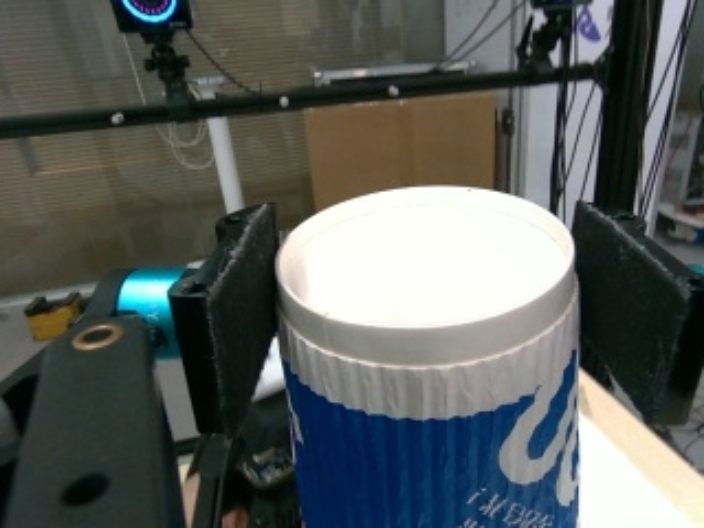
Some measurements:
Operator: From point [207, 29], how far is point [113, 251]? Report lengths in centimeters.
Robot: 123.3 centimeters
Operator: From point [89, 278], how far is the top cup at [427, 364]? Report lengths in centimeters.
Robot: 290.1 centimeters
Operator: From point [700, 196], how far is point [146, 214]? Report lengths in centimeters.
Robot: 294.8 centimeters
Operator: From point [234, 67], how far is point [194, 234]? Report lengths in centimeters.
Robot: 91.2 centimeters
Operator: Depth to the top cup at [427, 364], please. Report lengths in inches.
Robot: 2.9 inches
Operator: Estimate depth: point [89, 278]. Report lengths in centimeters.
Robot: 261.9 centimeters
